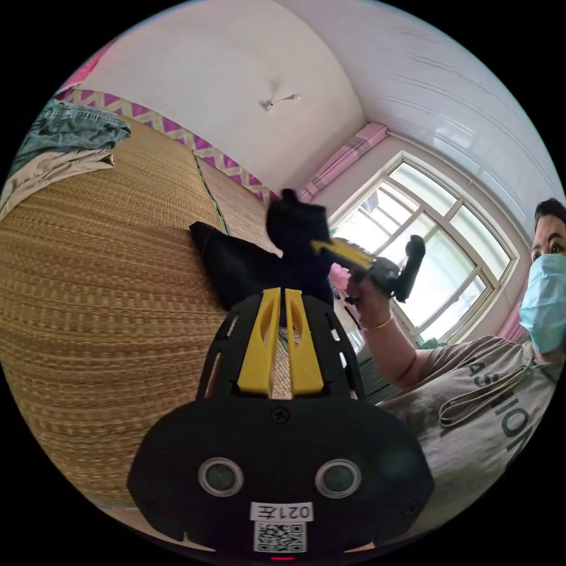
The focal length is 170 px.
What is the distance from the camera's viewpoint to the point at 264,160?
2298mm

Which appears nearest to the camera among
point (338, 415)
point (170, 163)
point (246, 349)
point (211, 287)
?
point (338, 415)

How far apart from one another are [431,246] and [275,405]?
3.056 meters

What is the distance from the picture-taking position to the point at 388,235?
2349 mm

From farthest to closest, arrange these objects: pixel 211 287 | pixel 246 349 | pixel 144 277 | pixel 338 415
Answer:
pixel 211 287 > pixel 144 277 > pixel 246 349 > pixel 338 415

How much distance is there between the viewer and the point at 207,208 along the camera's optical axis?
2.193 feet

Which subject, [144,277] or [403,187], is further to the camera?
[403,187]

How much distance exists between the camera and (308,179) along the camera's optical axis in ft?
9.467

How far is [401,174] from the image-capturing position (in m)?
2.204

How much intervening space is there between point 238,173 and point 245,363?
299.1 cm

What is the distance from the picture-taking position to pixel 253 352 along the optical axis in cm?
7.6

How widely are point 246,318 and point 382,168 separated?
3519mm

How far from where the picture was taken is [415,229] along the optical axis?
2080 millimetres

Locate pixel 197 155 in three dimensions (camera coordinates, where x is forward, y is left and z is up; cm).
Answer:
(169.1, 121.5, 185.1)

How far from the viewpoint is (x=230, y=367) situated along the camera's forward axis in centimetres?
6.8

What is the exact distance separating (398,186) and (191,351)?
11.461ft

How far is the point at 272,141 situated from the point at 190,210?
100.97 inches

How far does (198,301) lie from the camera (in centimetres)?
29.6

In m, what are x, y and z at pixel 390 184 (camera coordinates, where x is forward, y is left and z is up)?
(2.302, -1.928, 1.873)

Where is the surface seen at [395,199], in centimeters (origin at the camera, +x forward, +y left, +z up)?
(230.5, -196.3, 156.5)

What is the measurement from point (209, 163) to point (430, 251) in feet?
11.830

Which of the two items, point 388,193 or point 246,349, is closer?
point 246,349

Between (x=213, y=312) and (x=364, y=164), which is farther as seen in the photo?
(x=364, y=164)
